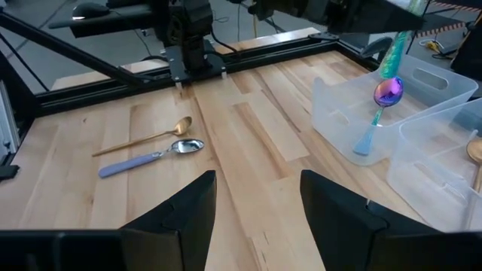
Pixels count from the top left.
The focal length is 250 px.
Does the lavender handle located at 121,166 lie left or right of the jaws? left
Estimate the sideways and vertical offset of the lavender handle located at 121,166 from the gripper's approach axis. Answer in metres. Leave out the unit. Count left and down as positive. (+0.192, +0.118)
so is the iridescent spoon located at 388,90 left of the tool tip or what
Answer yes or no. no
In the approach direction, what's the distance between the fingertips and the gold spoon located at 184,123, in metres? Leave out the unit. 0.313
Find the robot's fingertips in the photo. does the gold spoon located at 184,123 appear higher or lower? higher
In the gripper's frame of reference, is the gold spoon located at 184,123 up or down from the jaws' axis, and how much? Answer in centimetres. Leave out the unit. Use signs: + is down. +7.1
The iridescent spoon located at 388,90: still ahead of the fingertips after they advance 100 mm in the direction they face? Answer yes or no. yes
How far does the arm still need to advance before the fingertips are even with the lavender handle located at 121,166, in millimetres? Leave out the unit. 239
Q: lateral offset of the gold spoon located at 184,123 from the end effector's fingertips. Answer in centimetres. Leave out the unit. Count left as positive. +10.6
